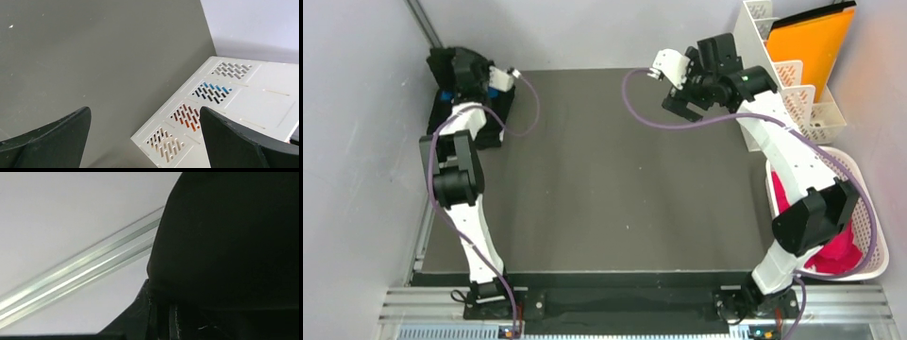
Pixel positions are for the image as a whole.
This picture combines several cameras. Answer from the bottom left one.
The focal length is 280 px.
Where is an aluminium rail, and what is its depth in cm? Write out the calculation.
Location: (59, 278)
Endpoints: (40, 274), (54, 300)
Size in the image = sqrt((54 - 40)^2 + (300 - 274)^2) = 30 px
Real size: about 3.8 cm
Distance = focal length * real size / size in the image = 280 * 3.8 / 30 = 35.5 cm
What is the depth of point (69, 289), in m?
0.348
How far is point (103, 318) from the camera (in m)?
0.326
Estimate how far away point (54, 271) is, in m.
0.348
